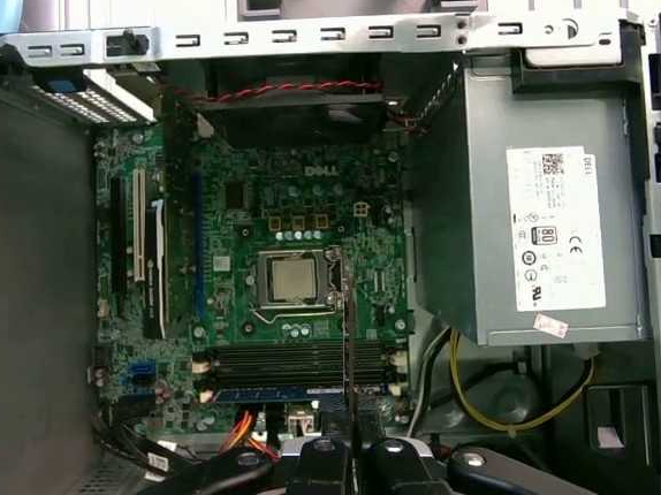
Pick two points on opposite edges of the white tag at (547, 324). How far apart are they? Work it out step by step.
Physical span ≈ 1.6 cm
Edge pixels: (534, 320), (566, 331)
Span in pixels = √((566 − 534)² + (331 − 320)²) = 34 px
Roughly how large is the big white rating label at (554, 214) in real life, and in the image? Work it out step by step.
Physical span ≈ 7.7 cm
Edge pixels: (550, 147), (561, 309)
Span in pixels = √((561 − 550)² + (309 − 147)²) = 162 px
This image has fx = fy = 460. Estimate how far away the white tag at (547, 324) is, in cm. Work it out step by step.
Distance from the camera = focal length × physical span ÷ span in pixels = 460 × 1.6 ÷ 34 = 21.6 cm
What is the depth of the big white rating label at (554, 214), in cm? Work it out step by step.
Distance from the camera = focal length × physical span ÷ span in pixels = 460 × 7.7 ÷ 162 = 21.9 cm
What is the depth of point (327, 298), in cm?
35.3
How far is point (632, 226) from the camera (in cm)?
21.5
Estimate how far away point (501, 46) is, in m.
0.208
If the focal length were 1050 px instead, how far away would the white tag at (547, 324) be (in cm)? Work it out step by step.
Distance from the camera = focal length × physical span ÷ span in pixels = 1050 × 1.6 ÷ 34 = 49.4 cm
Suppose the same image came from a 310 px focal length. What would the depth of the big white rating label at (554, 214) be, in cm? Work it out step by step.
Distance from the camera = focal length × physical span ÷ span in pixels = 310 × 7.7 ÷ 162 = 14.7 cm
